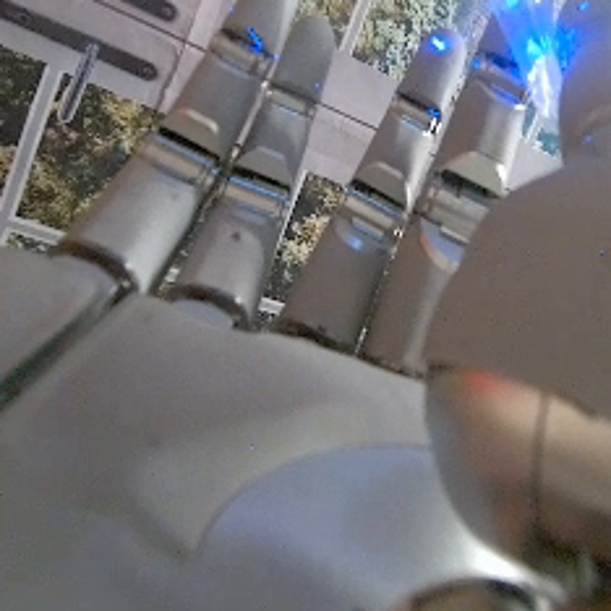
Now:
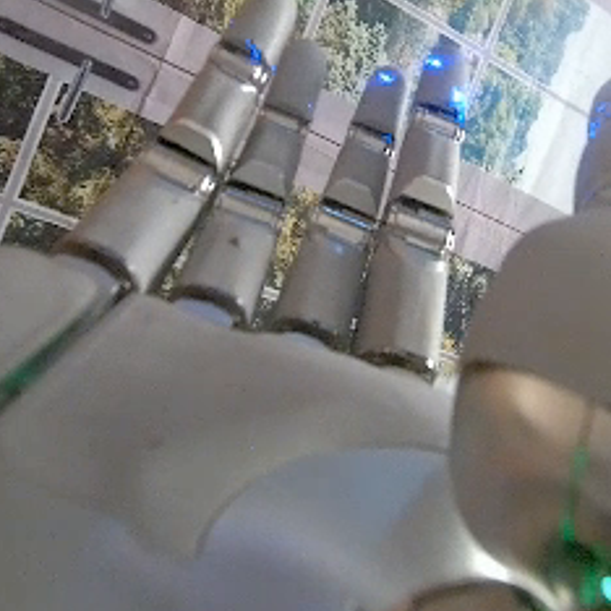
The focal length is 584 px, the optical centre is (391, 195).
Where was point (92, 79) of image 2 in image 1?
[100, 68]
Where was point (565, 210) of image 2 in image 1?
out of view
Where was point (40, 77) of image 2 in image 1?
[35, 66]
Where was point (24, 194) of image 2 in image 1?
[22, 212]
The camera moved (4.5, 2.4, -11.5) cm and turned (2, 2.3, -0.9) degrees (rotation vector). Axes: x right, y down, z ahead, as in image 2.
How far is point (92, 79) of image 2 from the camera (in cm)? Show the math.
In image 1: (100, 68)
Lens distortion: small, but non-square pixels can throw off triangulation
Estimated depth ≈ 55.0 cm
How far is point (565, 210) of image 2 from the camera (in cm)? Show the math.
In image 1: out of view, so can't triangulate
Estimated depth ≈ 75.1 cm
